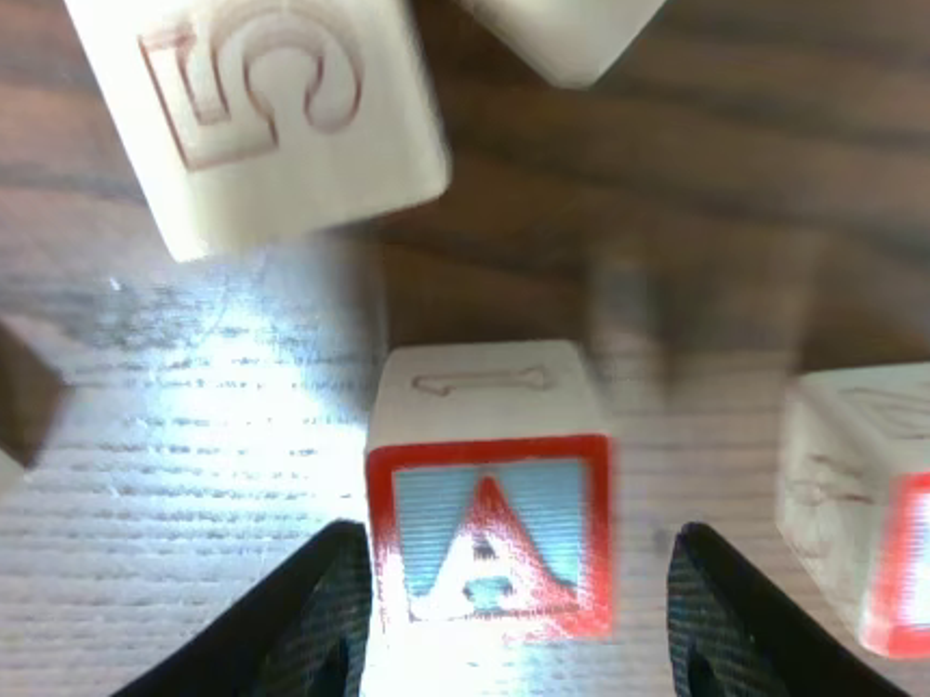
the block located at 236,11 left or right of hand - Left.
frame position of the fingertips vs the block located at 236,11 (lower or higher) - Lower.
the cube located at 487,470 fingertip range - 2 cm.
